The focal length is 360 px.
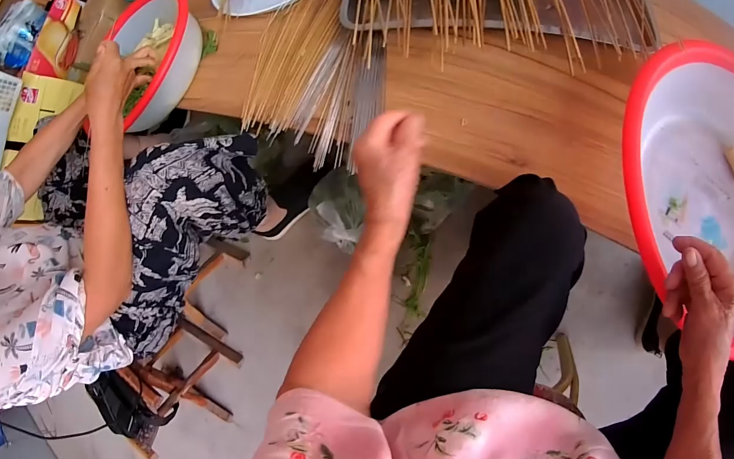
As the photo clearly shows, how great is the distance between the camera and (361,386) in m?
0.325

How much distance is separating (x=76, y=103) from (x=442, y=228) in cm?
79.0

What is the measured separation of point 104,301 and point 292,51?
491mm

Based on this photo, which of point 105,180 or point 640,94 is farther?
point 105,180

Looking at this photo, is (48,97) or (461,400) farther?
(48,97)

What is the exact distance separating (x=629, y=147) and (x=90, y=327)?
69.2cm

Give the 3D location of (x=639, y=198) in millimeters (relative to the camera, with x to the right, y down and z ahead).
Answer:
(271, -40, 286)

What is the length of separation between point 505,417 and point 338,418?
0.490 ft

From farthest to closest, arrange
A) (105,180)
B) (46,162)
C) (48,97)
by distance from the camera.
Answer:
(48,97), (46,162), (105,180)

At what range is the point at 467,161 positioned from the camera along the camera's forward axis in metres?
0.469

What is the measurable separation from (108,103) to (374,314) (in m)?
0.437

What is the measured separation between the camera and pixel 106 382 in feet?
2.224

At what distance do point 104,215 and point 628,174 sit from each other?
0.612 m

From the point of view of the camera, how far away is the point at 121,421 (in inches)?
25.10

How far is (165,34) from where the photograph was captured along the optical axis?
65.9 centimetres

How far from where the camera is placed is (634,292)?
0.616 m

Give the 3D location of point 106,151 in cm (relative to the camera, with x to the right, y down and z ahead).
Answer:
(-34.0, -11.5, 38.2)

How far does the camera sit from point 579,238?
291mm

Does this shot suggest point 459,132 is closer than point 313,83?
Yes

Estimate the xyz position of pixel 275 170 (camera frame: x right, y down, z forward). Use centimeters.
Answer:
(-23.8, -15.8, 92.4)

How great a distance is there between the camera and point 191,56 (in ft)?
1.955

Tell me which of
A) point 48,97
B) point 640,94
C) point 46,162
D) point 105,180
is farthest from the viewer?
point 48,97

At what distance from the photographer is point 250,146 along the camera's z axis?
1.706ft
